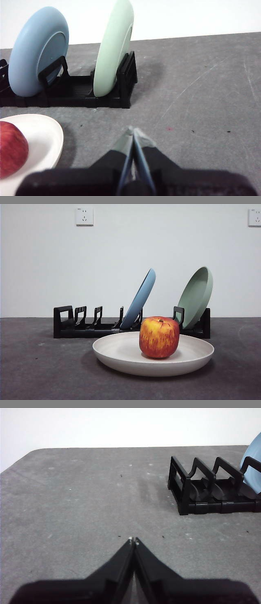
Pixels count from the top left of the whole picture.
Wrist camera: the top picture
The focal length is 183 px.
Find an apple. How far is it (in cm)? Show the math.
Pixel: (11, 148)
Edge pixels: (14, 125), (14, 173)
Apparent span = 173 - 125 = 48 px
Physical span: about 6.3 cm
Distance from the camera = focal length * physical span / apparent span = 183 * 6.3 / 48 = 24.0 cm
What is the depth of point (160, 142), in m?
0.283
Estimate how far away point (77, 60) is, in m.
0.629
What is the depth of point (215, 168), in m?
0.235
